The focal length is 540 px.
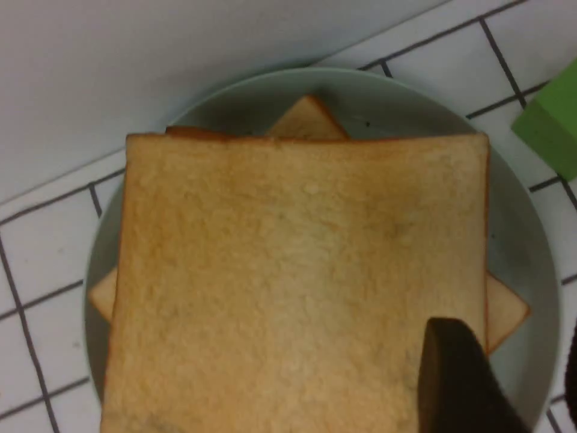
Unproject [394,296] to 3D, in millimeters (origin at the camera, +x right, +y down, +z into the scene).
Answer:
(35, 26, 175)

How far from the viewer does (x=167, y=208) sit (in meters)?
0.18

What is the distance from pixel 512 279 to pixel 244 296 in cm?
10.9

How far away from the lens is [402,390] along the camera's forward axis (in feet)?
0.56

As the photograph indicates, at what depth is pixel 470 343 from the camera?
100 millimetres

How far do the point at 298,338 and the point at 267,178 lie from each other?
55 millimetres

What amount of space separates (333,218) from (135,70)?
0.340 ft

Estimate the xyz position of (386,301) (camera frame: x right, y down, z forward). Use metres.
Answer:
(0.032, 0.028, 0.175)

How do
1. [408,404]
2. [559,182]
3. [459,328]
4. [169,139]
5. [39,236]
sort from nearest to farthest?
[459,328]
[408,404]
[169,139]
[559,182]
[39,236]

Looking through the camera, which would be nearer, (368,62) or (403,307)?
(403,307)

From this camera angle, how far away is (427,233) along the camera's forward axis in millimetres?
178

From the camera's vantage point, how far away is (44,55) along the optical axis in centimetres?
18.9

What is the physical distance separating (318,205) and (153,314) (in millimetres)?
65

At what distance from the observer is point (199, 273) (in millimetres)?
181

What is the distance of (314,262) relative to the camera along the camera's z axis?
7.10 inches

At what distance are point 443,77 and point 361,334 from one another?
0.13 metres

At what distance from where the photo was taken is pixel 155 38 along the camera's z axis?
0.21 metres

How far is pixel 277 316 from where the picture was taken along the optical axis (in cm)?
17.8

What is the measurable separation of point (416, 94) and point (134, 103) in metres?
0.12

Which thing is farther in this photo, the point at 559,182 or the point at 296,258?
the point at 559,182

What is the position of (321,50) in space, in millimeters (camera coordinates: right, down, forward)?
(15, -78, 256)

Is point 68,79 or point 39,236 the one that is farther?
point 39,236

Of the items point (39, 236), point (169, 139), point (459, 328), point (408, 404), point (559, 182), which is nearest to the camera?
point (459, 328)
